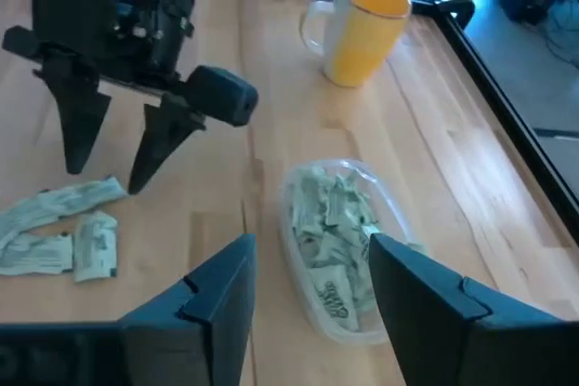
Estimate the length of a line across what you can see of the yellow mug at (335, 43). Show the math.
Real size ~ 10.6 cm
Edges: (304, 43), (393, 43)
Size in pixels = 393 - 304 = 89 px
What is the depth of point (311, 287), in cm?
23.8
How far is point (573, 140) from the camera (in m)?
2.074
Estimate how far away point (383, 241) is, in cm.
10.1
